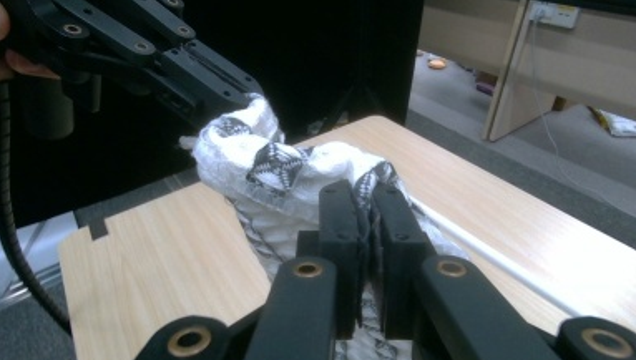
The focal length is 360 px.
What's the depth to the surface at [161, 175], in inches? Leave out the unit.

52.4

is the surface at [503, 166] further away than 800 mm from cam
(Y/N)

Y.

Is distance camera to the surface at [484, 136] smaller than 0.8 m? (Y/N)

N.

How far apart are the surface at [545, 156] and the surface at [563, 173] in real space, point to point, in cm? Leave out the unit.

12.9

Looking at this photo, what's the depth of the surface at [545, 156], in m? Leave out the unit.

1.654

